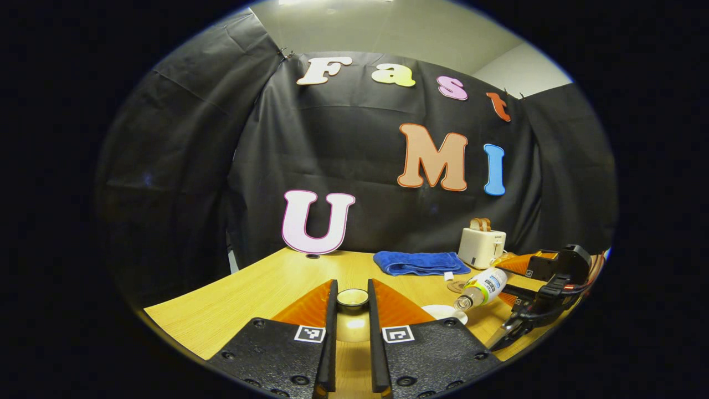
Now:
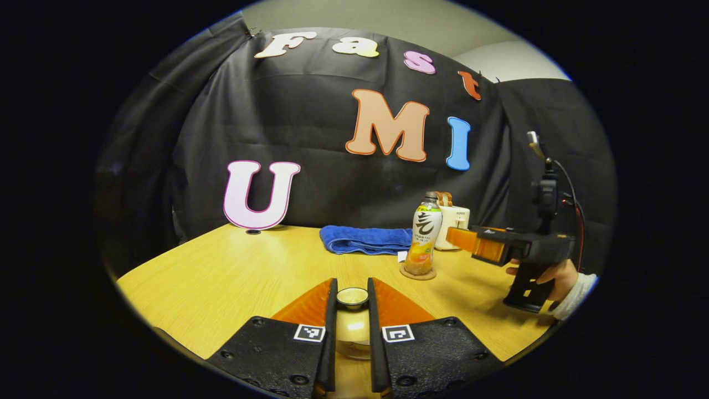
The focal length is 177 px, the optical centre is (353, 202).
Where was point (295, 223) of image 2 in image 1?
[351, 249]
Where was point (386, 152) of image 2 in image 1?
[433, 184]
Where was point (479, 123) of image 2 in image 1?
[511, 144]
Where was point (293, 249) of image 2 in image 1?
[350, 271]
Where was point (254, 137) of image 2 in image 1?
[309, 168]
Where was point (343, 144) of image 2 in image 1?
[394, 178]
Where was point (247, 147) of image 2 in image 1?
[304, 177]
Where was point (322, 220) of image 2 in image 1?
[376, 246]
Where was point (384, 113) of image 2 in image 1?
[429, 147]
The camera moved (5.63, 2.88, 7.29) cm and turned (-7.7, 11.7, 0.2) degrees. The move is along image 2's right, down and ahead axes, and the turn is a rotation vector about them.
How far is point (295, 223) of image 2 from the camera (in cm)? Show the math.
Same point in image 1: (351, 249)
Lens distortion: too large to triangulate
Estimated depth: about 60.7 cm
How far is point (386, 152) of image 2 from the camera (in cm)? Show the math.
Same point in image 1: (433, 184)
Lens distortion: too large to triangulate
Estimated depth: about 60.8 cm
